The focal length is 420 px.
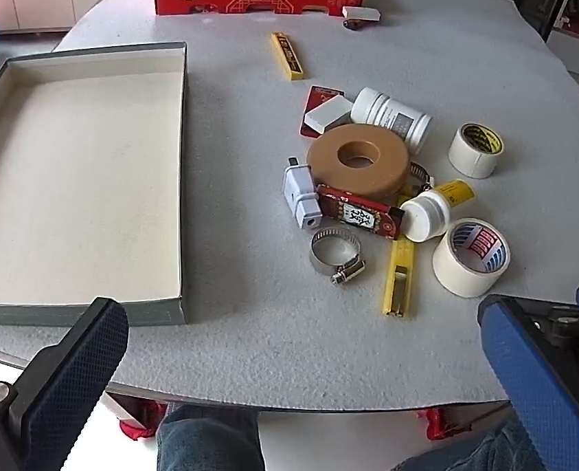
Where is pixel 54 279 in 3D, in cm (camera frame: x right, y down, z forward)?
(-16.0, 3.4, 25.6)

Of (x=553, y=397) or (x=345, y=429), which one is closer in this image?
(x=553, y=397)

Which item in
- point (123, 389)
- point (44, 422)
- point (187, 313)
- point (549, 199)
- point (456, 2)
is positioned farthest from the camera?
point (456, 2)

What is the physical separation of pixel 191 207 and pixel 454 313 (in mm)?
206

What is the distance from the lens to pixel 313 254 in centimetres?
28.8

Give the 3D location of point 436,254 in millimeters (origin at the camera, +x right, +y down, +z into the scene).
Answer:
(106, 15, 293)

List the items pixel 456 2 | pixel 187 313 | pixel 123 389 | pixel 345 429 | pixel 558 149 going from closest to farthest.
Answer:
1. pixel 123 389
2. pixel 187 313
3. pixel 558 149
4. pixel 456 2
5. pixel 345 429

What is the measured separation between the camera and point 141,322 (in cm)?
24.8

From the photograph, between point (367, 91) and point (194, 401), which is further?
point (367, 91)

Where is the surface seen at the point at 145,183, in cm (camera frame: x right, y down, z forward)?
(-11.3, -3.9, 31.6)

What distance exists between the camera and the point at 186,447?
12.95 inches

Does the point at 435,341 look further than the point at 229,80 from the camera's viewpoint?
No

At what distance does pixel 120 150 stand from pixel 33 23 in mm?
1497

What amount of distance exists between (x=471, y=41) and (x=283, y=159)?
1.318 ft

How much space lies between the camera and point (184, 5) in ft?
1.598

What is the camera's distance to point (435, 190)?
0.969 ft

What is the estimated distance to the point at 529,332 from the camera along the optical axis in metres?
0.086

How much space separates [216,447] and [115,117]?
0.309 metres

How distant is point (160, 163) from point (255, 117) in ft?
0.337

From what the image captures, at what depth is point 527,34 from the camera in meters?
0.603

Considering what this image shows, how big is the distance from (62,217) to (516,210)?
0.380 metres

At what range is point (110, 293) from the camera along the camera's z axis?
259 millimetres

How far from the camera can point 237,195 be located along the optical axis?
0.323m
